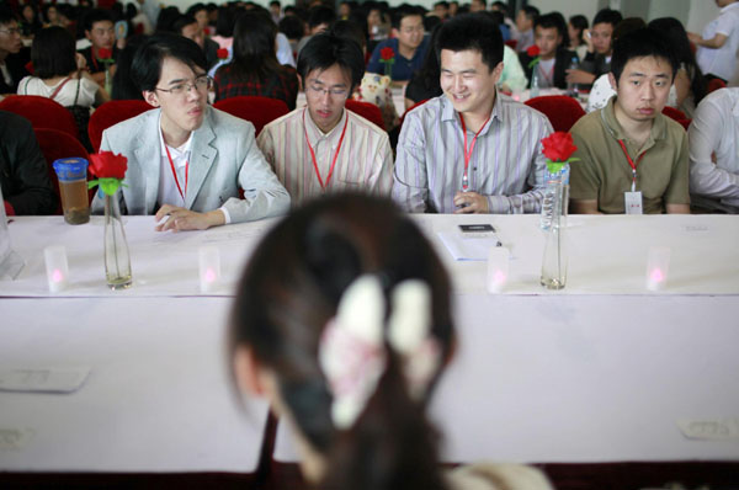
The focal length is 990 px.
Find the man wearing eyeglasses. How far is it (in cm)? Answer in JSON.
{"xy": [189, 147], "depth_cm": 254.2}
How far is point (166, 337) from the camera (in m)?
1.881
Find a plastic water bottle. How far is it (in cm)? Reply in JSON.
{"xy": [551, 195], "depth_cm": 234.0}
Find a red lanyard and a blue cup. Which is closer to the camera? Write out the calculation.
Red lanyard: at (335, 154), depth ≈ 277.0 cm
Blue cup: at (73, 188), depth ≈ 235.6 cm
Compare the depths: 235.6 < 277.0
Closer to the camera: blue cup
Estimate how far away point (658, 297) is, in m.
2.041
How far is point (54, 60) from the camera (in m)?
3.712
